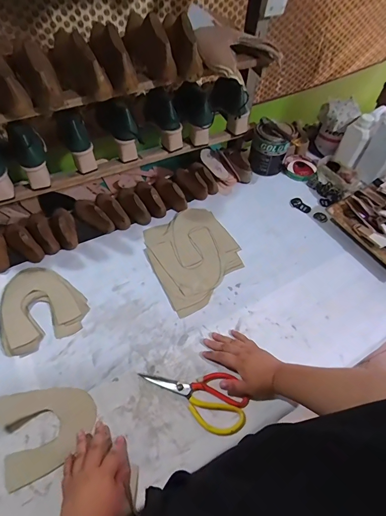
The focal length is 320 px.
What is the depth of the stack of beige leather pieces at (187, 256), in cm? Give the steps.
Edge pixels: (157, 226), (200, 309)
True size ≈ 23.4 cm
Apparent size = sqrt((200 - 157)^2 + (309 - 226)^2) = 93 px
Depth = focal length * true size / apparent size = 320 * 23.4 / 93 = 80.5 cm
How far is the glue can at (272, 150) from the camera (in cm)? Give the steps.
Edge pixels: (266, 117), (266, 176)
True size ≈ 17.2 cm
Apparent size = 176 - 117 = 59 px
Depth = focal length * true size / apparent size = 320 * 17.2 / 59 = 93.3 cm
